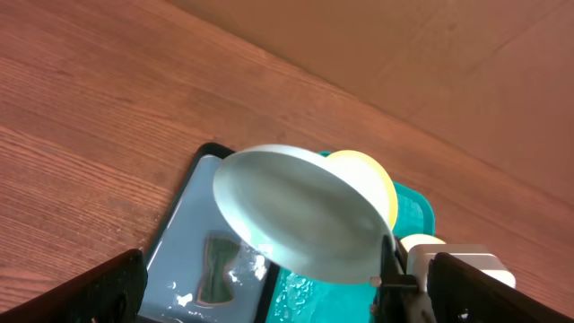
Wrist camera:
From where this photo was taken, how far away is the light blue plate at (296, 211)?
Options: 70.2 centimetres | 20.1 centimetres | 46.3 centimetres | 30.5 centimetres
30.5 centimetres

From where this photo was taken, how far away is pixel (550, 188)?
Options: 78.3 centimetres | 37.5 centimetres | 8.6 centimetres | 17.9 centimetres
78.3 centimetres

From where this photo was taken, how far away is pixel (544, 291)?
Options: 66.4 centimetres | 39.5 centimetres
66.4 centimetres

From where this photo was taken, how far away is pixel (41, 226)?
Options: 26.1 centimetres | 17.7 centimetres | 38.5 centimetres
38.5 centimetres

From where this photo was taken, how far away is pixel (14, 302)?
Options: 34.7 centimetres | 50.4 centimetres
34.7 centimetres

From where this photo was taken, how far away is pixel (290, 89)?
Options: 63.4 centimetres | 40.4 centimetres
63.4 centimetres

